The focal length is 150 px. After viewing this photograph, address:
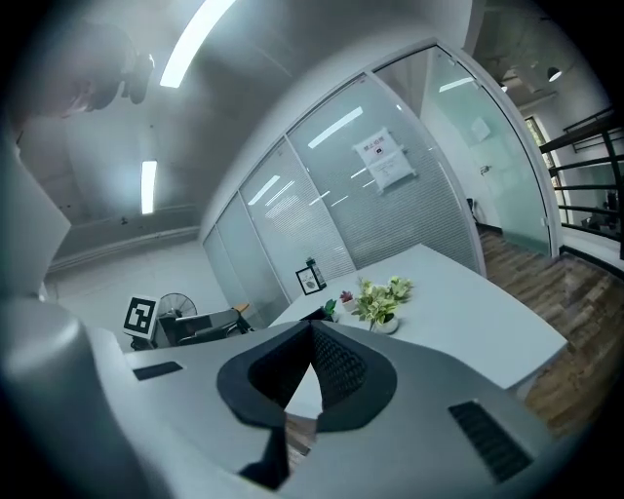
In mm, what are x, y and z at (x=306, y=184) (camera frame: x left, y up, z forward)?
(61, 667, 1478)

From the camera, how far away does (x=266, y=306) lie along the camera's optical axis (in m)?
2.348

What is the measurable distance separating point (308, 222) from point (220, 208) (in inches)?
75.19

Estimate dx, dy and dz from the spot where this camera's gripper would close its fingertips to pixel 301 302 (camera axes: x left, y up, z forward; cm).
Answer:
(6.8, -33.2, 89.5)

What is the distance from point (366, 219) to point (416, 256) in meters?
0.615

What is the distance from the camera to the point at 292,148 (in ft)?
4.758

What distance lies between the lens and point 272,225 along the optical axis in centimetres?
186.0

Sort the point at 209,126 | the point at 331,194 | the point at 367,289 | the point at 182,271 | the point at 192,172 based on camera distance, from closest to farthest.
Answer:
1. the point at 367,289
2. the point at 331,194
3. the point at 209,126
4. the point at 192,172
5. the point at 182,271

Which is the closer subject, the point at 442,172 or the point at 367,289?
the point at 367,289

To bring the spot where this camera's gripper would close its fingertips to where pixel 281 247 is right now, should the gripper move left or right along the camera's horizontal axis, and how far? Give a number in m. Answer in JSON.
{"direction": "left", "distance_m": 0.391}

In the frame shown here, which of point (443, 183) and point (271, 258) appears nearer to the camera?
point (443, 183)

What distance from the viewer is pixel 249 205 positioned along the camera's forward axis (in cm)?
201.7

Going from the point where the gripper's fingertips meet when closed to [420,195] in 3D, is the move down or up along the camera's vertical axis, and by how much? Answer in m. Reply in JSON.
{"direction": "up", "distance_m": 0.475}

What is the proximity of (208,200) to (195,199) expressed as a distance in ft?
2.432

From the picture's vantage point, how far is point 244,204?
205.8cm

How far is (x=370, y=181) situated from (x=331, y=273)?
38.44 inches

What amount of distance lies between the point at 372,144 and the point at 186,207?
3803 millimetres

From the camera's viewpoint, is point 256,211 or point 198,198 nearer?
point 256,211

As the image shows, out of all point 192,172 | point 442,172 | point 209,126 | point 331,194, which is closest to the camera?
point 442,172

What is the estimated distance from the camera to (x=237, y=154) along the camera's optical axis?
1.921 m

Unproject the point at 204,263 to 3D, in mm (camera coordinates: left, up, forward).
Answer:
(2694, -389, 3186)

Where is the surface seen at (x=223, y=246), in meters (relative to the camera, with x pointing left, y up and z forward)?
(1.758, 0.039, 2.669)

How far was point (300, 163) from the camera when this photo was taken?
144.1 centimetres

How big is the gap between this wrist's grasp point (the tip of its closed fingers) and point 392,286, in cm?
49.5

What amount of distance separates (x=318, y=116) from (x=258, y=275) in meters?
2.264

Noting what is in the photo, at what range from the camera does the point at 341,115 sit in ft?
3.658

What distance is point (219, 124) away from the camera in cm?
179.0
